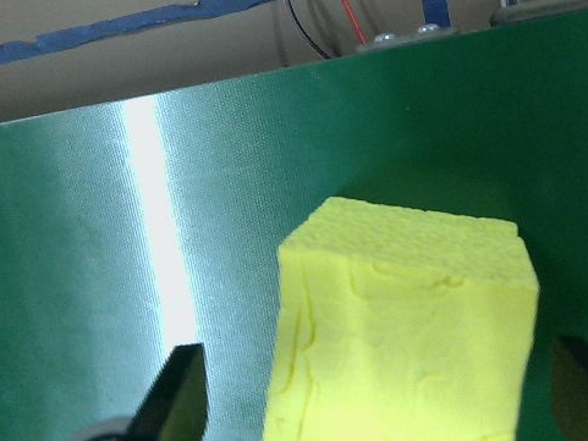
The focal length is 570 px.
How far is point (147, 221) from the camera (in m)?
0.20
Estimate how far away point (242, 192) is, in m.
0.19
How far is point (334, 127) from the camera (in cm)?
18.5
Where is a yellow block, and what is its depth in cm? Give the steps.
Pixel: (405, 337)
Edge pixels: (279, 317), (531, 338)
Apparent span = sqrt((531 - 279)**2 + (338 - 317)**2) = 253 px
Actual span ~ 6.1 cm
Depth = focal length * actual span / apparent span = 570 * 6.1 / 253 = 13.7 cm
